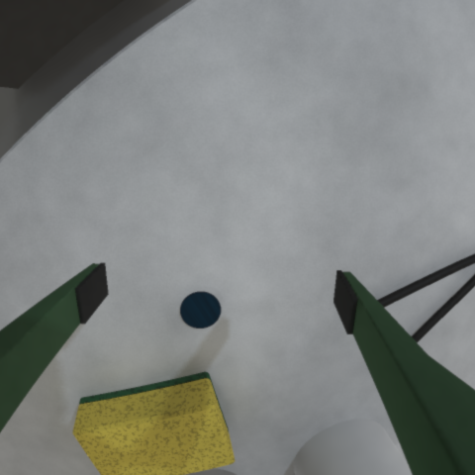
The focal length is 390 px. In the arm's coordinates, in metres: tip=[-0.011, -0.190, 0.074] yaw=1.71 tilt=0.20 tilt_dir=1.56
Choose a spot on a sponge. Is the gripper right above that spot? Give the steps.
Sponge: at (155, 428)
Spot straight below the gripper: (202, 224)
Error right in the image ≈ -0.035 m
Error up in the image ≈ -0.114 m
Image right, in the arm's axes = (cos(yaw), sin(yaw)) = (cos(1.71), sin(1.71)) = (-0.139, 0.990)
Image up, in the arm's axes = (-sin(yaw), cos(yaw)) = (-0.990, -0.139)
Move = error right × image right + error up × image up = -0.035 × (-0.139, 0.990) + (-0.114) × (-0.990, -0.139) = (0.118, -0.019) m
Target = tip + move = (-0.011, -0.190) + (0.118, -0.019) = (0.107, -0.209) m
Distance to move = √(0.118² + (-0.019)²) = 0.120 m
Lined up (within 0.02 m)? 0.120 ≥ 0.02, so no
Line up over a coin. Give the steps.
Coin: at (200, 310)
Spot straight below the gripper: (202, 224)
Error right in the image ≈ -0.003 m
Error up in the image ≈ -0.052 m
Image right, in the arm's axes = (cos(yaw), sin(yaw)) = (cos(1.71), sin(1.71)) = (-0.139, 0.990)
Image up, in the arm's axes = (-sin(yaw), cos(yaw)) = (-0.990, -0.139)
Move = error right × image right + error up × image up = -0.003 × (-0.139, 0.990) + (-0.052) × (-0.990, -0.139) = (0.052, 0.004) m
Target = tip + move = (-0.011, -0.190) + (0.052, 0.004) = (0.041, -0.186) m
Distance to move = √(0.052² + 0.004²) = 0.052 m
Lined up before moving (within 0.02 m)? 0.052 ≥ 0.02, so no
